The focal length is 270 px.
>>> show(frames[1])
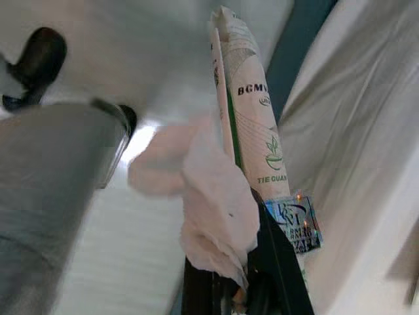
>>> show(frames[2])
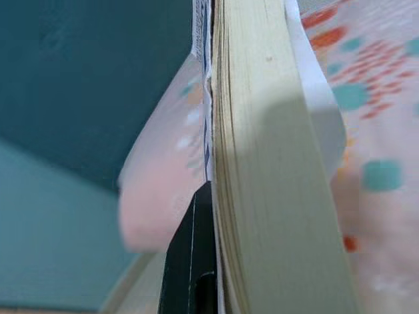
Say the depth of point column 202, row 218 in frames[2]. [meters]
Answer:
0.08 m
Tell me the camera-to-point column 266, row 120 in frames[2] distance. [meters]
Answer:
0.07 m
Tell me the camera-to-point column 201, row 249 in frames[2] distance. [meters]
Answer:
0.07 m
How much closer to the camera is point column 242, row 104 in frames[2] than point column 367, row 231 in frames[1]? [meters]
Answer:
0.17 m
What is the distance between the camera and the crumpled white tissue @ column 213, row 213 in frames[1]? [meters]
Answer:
0.07 m
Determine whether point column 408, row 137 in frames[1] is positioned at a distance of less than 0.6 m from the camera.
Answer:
Yes
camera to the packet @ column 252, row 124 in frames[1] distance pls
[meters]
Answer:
0.13 m
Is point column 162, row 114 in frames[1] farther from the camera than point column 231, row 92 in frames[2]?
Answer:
Yes
